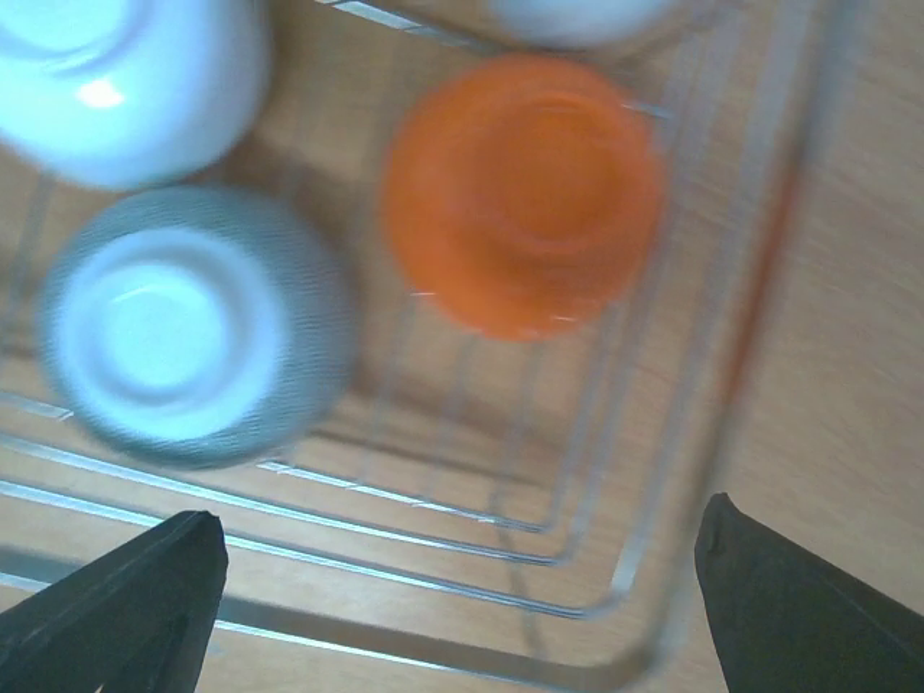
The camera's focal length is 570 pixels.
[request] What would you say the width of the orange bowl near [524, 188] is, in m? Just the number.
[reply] 0.106
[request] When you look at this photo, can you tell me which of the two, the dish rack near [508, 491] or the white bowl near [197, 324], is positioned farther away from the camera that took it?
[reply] dish rack
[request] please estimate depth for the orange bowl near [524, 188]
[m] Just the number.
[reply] 0.189
